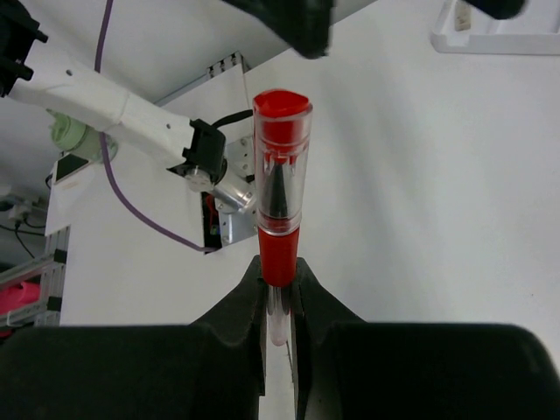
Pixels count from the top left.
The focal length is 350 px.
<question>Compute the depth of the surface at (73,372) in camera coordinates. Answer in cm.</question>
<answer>It's about 3.1 cm away.</answer>
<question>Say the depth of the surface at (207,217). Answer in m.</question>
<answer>The surface at (207,217) sits about 0.633 m away.</answer>
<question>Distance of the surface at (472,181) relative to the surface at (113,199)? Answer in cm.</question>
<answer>Close to 71.5 cm.</answer>
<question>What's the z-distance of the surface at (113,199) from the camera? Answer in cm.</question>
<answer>77.5 cm from the camera.</answer>
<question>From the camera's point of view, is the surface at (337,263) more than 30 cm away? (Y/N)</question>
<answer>Y</answer>
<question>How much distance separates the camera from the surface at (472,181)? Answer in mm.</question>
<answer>It's about 454 mm away.</answer>
